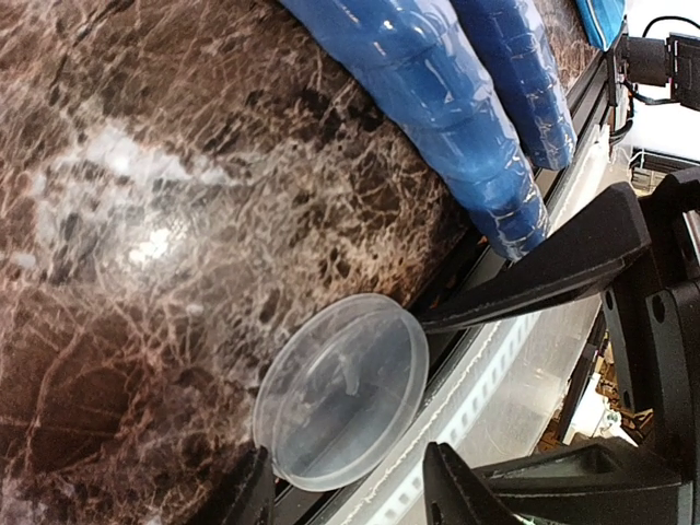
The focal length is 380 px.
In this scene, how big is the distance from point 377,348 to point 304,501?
2.48 inches

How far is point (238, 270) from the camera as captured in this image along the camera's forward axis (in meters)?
0.076

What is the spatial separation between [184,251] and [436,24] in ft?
0.209

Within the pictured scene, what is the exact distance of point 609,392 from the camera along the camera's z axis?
66.8 centimetres

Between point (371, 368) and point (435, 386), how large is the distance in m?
0.058

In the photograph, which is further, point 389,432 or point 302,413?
point 389,432

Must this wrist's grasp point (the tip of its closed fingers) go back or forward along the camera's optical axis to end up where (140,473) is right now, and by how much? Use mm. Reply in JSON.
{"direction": "back", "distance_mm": 24}

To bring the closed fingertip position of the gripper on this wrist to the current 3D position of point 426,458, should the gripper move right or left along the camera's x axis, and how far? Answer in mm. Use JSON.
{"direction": "right", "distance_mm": 19}

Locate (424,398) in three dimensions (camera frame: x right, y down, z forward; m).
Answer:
(0.036, 0.057, 0.150)

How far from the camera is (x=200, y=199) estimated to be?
0.066m

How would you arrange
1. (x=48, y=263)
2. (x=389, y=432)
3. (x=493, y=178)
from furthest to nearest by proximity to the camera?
(x=389, y=432) > (x=493, y=178) > (x=48, y=263)

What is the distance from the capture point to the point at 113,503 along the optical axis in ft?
0.211

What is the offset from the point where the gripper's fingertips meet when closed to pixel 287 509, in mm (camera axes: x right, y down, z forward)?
(-21, 29, 16)

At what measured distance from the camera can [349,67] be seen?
0.070 meters

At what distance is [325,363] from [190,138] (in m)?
0.066

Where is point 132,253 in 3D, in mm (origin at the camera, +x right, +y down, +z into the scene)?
(-37, -2, 59)

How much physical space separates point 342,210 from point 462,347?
0.337ft

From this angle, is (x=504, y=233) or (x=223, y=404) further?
(x=504, y=233)

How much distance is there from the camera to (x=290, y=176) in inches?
3.08

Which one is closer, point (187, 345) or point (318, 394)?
point (187, 345)

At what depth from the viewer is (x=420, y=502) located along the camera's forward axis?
188mm

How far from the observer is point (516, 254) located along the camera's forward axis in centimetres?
13.5

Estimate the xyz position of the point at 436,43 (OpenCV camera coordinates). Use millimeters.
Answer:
(18, -42, 61)

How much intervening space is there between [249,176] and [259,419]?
0.196 feet

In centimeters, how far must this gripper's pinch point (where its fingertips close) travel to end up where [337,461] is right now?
1.8

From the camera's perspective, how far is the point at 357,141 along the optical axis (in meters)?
0.088

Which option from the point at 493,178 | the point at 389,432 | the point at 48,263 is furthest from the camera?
the point at 389,432
